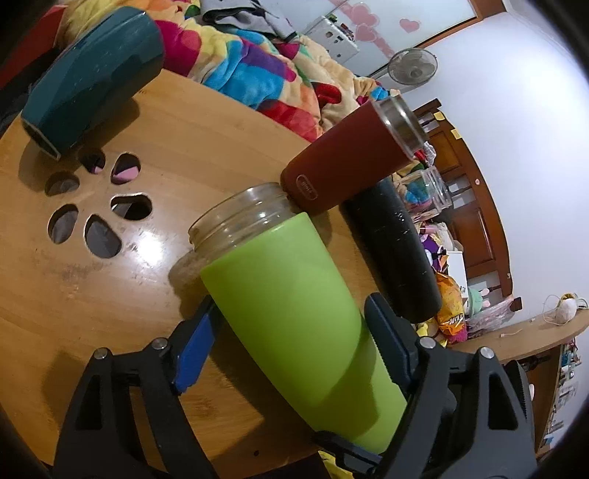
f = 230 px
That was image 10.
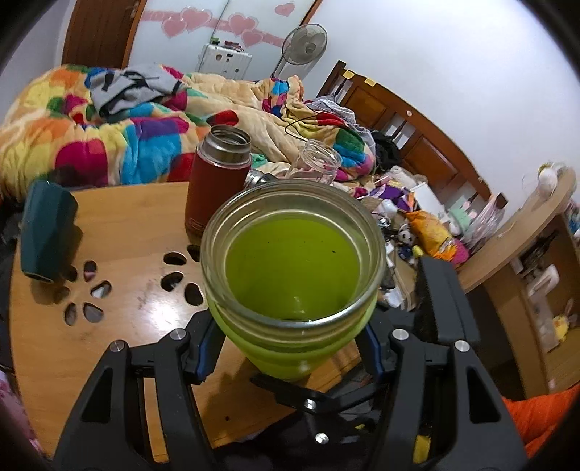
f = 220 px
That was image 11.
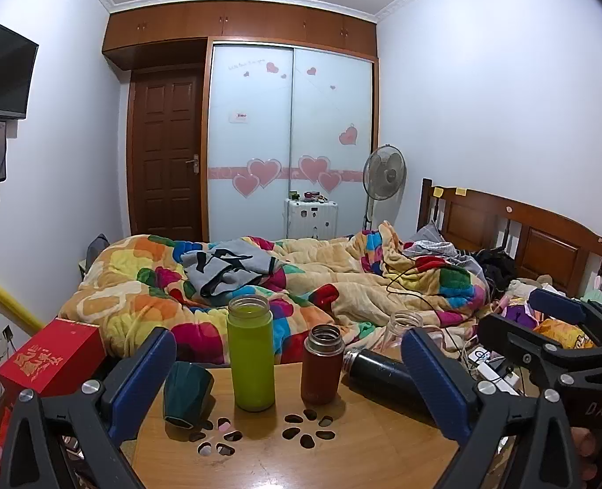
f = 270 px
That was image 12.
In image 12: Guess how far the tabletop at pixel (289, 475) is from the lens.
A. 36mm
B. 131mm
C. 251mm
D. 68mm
C
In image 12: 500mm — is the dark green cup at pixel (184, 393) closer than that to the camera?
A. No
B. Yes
B
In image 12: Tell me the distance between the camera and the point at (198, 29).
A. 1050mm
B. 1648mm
B
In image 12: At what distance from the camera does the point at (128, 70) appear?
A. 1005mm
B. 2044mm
B
